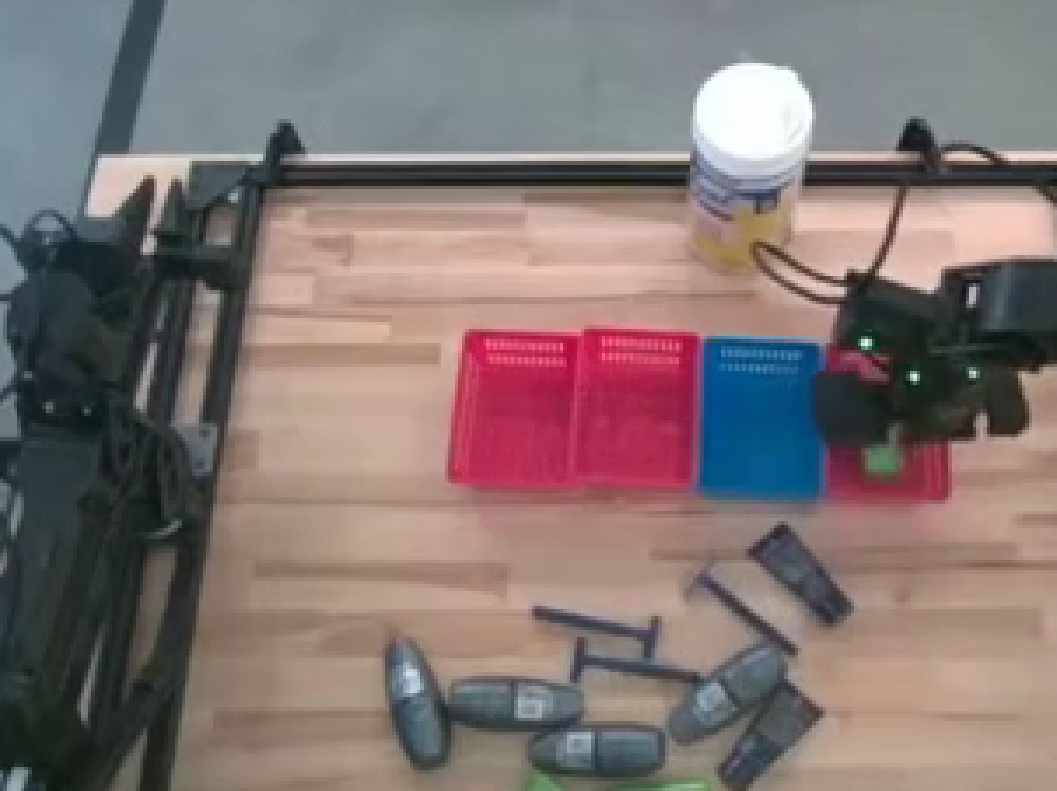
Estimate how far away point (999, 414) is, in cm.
94.3
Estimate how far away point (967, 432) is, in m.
0.966
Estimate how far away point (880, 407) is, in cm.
94.3
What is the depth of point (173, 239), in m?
0.946
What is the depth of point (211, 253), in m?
0.929
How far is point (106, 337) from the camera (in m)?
0.859
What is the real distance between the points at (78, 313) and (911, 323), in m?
0.618
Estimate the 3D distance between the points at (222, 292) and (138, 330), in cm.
7.6
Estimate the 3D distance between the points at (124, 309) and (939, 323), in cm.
64.6
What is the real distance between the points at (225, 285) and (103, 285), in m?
0.094
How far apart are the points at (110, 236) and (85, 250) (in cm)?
2.4
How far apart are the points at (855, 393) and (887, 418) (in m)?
0.037
